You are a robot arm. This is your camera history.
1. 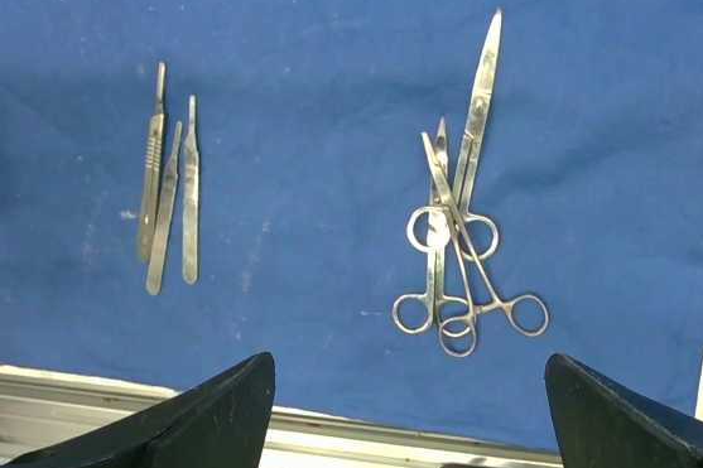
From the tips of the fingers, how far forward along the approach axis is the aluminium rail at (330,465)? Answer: 6.5 centimeters
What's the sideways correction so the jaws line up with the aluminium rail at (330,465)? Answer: Left by 6.3 centimeters
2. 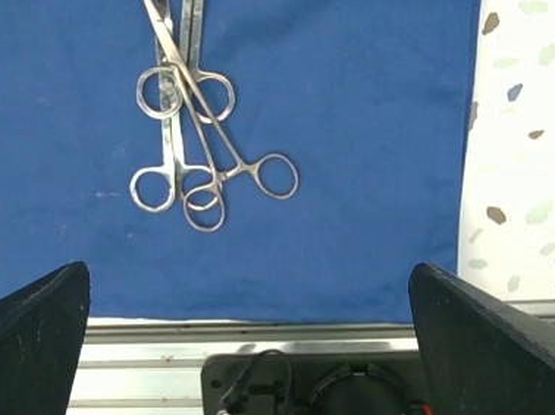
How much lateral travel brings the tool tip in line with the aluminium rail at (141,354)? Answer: Left by 7.3 centimeters
